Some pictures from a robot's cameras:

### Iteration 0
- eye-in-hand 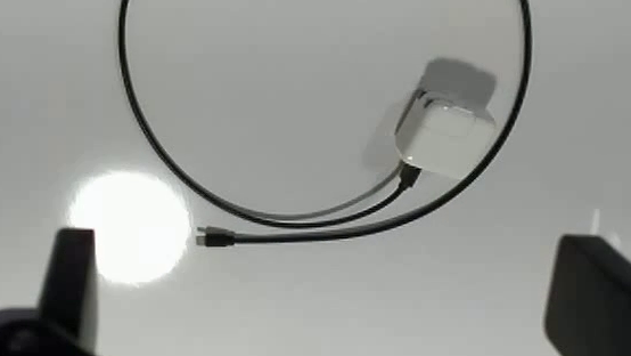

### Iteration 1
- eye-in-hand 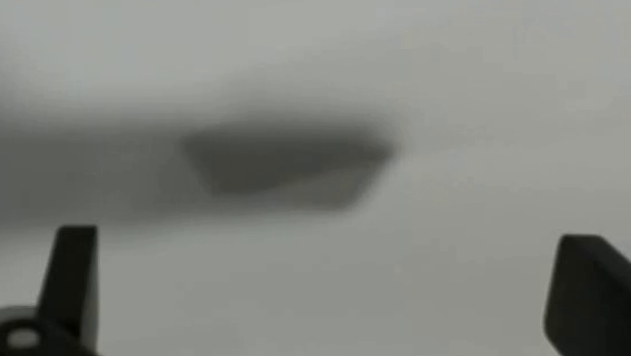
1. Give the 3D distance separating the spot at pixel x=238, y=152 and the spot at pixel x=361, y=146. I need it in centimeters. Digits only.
3
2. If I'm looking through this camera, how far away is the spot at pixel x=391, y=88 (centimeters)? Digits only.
19
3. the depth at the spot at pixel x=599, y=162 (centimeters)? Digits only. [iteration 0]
59
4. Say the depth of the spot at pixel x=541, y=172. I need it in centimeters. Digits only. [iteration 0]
59
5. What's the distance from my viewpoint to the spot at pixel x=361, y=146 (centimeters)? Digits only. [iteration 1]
20
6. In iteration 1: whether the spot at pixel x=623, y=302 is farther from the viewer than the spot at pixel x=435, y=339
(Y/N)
N
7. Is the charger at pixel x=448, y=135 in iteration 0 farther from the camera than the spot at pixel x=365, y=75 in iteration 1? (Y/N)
Y
